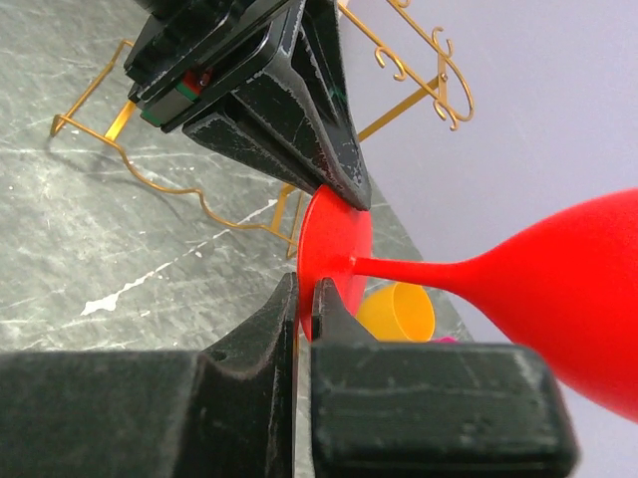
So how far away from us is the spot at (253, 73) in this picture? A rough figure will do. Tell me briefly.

I'd estimate 11 cm.

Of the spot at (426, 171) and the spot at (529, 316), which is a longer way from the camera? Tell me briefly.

My answer is the spot at (426, 171).

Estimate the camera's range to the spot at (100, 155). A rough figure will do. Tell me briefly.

The spot at (100, 155) sits about 47 cm away.

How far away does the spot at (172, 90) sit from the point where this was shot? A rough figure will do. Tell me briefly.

Estimated at 12 cm.

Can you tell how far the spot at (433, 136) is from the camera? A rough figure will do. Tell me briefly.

74 cm, roughly.

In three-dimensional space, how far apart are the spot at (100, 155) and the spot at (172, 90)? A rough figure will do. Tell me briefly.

It comes to 42 cm.

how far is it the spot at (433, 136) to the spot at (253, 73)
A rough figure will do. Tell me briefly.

Somewhere around 68 cm.

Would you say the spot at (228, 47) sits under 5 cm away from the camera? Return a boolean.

False

